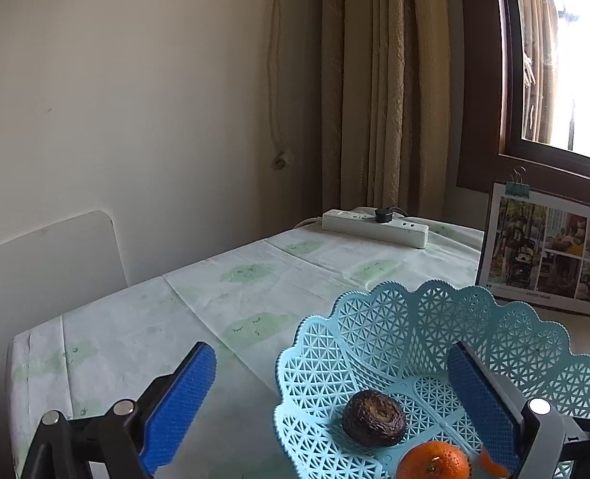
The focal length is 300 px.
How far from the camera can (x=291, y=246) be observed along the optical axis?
1.524 ft

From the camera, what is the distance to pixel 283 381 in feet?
0.490

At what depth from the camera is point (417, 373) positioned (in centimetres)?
20.4

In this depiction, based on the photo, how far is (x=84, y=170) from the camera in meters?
0.496

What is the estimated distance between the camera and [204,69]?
0.607 metres

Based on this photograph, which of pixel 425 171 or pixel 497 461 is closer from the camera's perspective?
pixel 497 461

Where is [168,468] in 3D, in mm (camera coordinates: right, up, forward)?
(-85, -139, 133)

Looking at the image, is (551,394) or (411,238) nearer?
(551,394)

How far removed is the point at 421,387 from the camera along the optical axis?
189 mm

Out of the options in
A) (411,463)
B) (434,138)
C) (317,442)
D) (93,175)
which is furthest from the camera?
(434,138)

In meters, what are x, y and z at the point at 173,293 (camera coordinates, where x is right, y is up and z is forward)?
(-0.149, -0.063, 0.335)

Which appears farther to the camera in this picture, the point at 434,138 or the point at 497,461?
the point at 434,138

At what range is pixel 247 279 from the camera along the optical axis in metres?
0.366

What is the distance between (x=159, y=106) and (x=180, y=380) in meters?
0.653

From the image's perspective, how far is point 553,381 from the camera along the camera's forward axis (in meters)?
0.135

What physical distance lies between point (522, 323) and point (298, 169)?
29.71 inches

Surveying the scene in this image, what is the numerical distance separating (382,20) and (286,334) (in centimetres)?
78.8

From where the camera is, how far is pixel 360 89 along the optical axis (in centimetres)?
73.4

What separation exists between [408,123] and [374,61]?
0.638 ft

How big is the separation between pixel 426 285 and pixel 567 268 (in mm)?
227

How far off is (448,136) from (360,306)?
688 millimetres

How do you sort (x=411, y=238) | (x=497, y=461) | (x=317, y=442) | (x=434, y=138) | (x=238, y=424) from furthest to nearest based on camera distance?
(x=434, y=138)
(x=411, y=238)
(x=238, y=424)
(x=317, y=442)
(x=497, y=461)

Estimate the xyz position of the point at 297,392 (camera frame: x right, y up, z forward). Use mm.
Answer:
(0, -88, 156)
